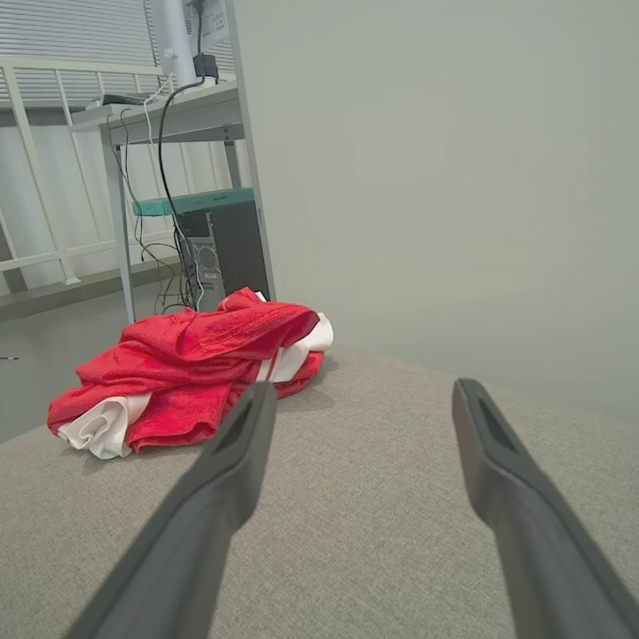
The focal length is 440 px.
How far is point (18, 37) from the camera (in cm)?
192.0
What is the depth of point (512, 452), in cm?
8.1
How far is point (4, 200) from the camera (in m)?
2.103
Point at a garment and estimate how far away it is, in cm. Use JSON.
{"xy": [186, 358], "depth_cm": 37.1}
